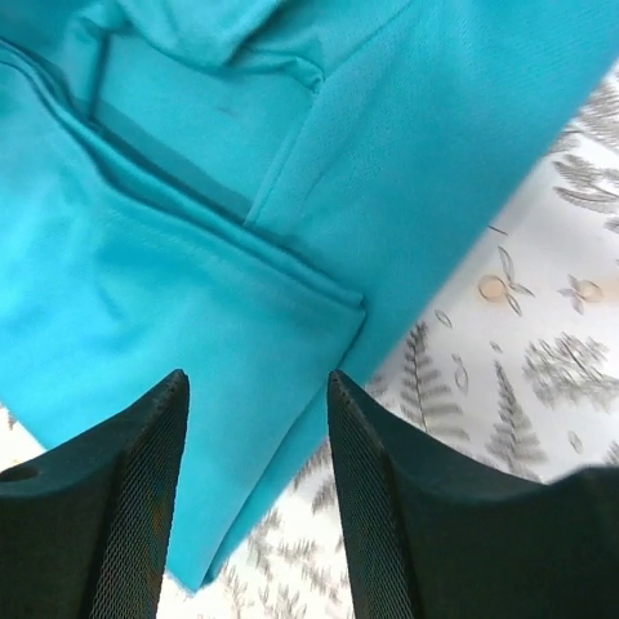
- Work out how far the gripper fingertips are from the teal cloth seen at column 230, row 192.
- 89 mm.
